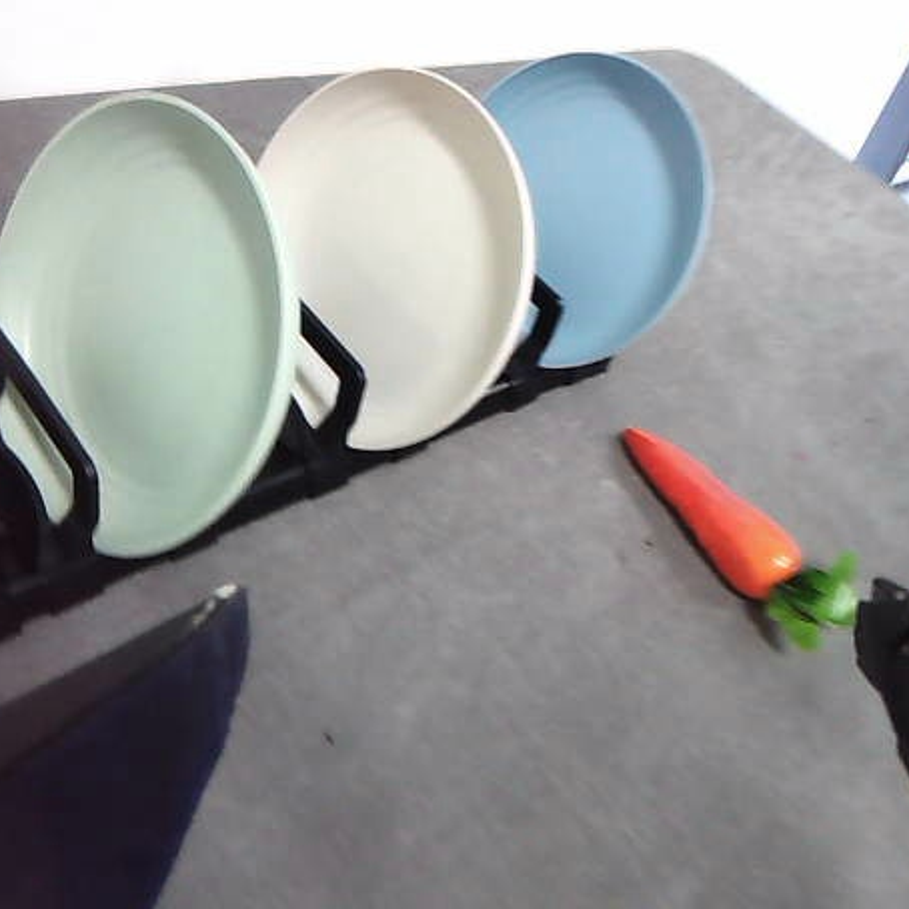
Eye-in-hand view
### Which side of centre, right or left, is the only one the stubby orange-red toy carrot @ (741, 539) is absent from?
left

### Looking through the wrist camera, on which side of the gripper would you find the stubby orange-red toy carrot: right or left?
right

